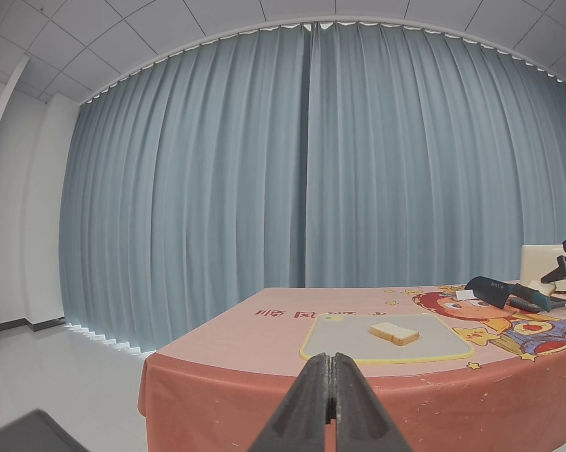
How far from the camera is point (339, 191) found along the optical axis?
4.114 ft

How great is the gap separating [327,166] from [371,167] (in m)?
0.270

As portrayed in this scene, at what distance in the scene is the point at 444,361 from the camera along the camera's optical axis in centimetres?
19.0

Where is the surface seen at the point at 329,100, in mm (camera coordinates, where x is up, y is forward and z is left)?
(884, 1360, -289)

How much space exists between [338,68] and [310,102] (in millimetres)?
378

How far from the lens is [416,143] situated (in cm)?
119.2

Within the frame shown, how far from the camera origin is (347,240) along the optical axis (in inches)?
48.34

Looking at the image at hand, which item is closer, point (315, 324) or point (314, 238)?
point (315, 324)

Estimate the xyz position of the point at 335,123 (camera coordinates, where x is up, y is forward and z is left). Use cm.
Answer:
(68.3, 132.1, -32.8)

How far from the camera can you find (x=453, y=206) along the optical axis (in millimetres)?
1101

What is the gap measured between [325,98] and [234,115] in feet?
2.155

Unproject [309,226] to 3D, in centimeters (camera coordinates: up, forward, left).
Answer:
(0.1, 125.3, -15.2)

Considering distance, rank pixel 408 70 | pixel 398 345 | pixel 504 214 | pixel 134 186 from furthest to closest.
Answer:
pixel 134 186 > pixel 408 70 > pixel 504 214 > pixel 398 345

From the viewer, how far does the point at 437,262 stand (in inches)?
42.28

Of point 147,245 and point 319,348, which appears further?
point 147,245

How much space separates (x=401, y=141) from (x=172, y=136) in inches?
66.37

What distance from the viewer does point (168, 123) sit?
1.666 meters

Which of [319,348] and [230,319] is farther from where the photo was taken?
[230,319]

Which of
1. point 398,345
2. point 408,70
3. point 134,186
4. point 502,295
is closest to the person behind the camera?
point 398,345

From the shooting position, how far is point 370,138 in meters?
1.249

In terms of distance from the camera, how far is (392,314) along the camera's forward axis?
40.5 cm

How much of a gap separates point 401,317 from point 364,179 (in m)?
1.038

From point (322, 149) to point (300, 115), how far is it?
1.002ft
